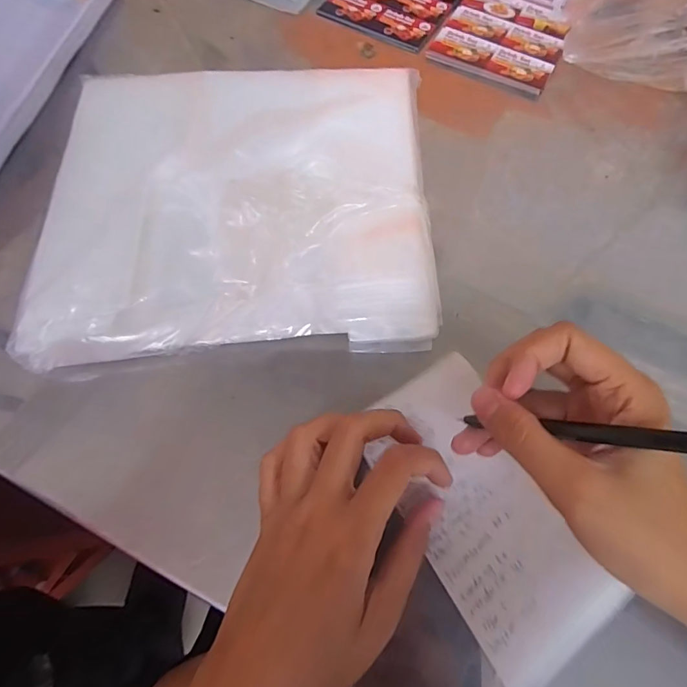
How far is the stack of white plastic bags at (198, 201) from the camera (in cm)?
29.5
